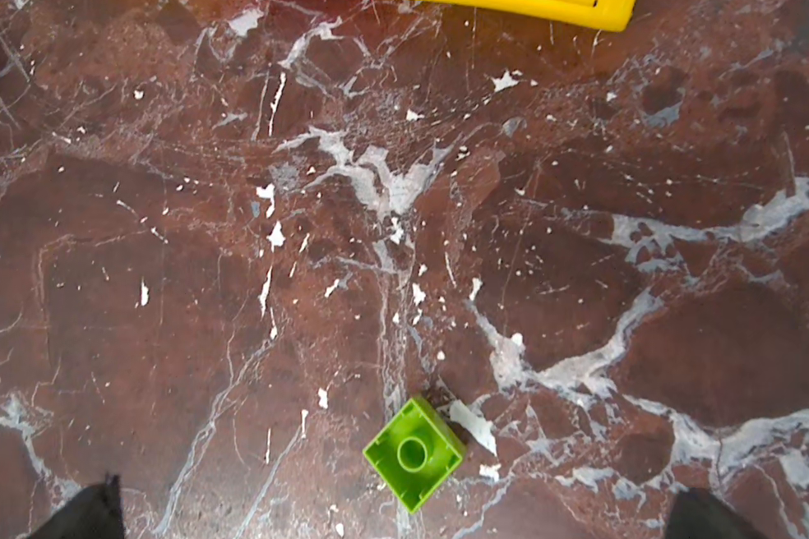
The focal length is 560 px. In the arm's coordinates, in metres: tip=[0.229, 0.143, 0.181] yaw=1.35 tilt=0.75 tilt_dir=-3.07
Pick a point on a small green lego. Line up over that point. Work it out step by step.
Small green lego: pixel (413, 452)
Going straight down, the gripper lands at: (476, 403)
Gap right in the image ≈ -0.027 m
Gap up in the image ≈ -0.018 m
Image right, in the arm's axes = (cos(yaw), sin(yaw)) = (cos(1.35), sin(1.35)) = (0.219, 0.976)
Image up, in the arm's axes = (-sin(yaw), cos(yaw)) = (-0.976, 0.219)
Move = gap right * image right + gap up * image up = -0.027 * (0.219, 0.976) + (-0.018) * (-0.976, 0.219) = (0.012, -0.030) m
Target = tip + move = (0.229, 0.143) + (0.012, -0.030) = (0.241, 0.113) m
Distance to move = sqrt(0.012^2 + (-0.030)^2) = 0.032 m
Lined up already (within 0.02 m)? 0.032 >= 0.02, so no
